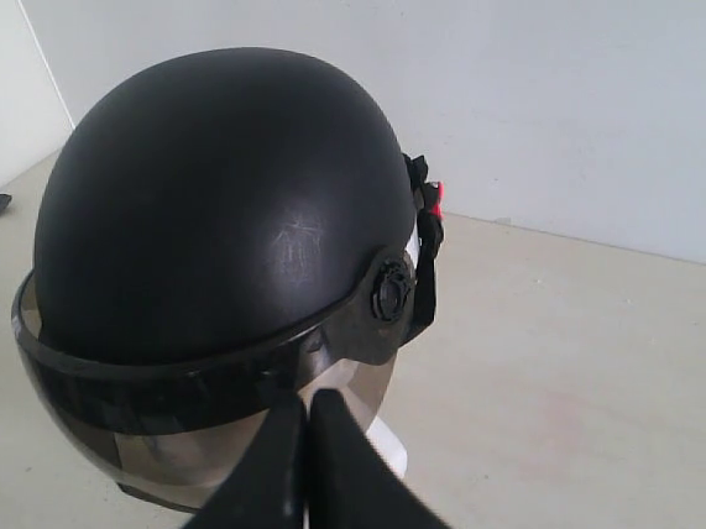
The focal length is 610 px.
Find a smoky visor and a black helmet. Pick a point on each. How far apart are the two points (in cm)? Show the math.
Smoky visor: pixel (166, 429), depth: about 28.6 cm
Black helmet: pixel (231, 262), depth: about 26.8 cm
Gap across the image: about 8.4 cm
Depth gap = 28.6 - 26.8 = 1.8 cm
Total distance = sqrt(gap across the image^2 + depth gap^2) = sqrt(8.4^2 + 1.8^2) = 8.6 cm
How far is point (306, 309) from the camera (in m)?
0.28
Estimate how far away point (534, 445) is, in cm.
56.6
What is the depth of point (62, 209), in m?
0.30
